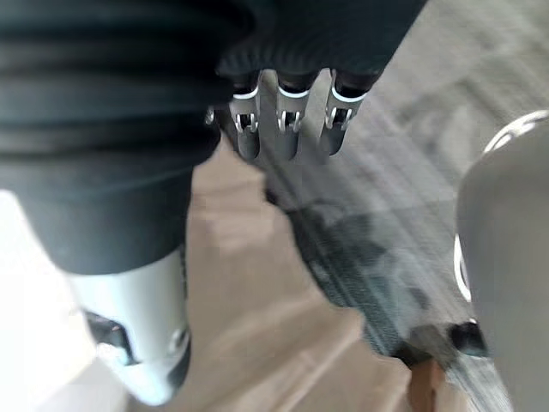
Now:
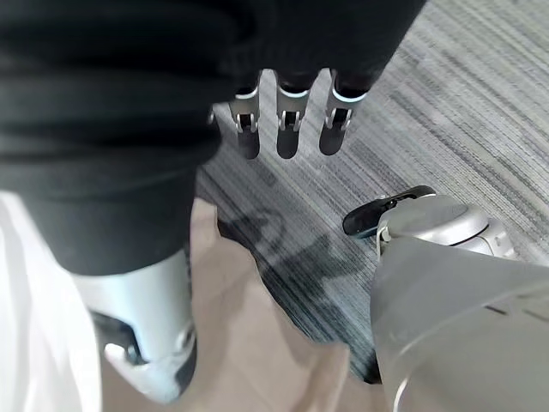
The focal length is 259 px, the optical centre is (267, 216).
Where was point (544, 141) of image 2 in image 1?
out of view
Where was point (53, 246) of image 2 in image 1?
on the gripper
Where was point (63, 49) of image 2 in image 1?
on the gripper
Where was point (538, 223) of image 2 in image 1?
out of view
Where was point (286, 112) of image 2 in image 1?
on the gripper
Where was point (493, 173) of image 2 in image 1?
out of view
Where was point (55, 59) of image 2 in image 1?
on the gripper
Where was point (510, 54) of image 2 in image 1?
out of view
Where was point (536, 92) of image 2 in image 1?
out of view
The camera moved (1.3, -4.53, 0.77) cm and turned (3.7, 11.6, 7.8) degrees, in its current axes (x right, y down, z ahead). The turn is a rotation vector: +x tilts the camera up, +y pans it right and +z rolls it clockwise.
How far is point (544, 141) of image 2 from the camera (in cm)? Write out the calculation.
Same point in image 1: out of view, so can't triangulate
Depth by eye ≈ 55.1 cm
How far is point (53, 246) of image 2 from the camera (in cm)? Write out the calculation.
Same point in image 1: it moves with the camera, so can't triangulate
Depth by eye ≈ 6.0 cm
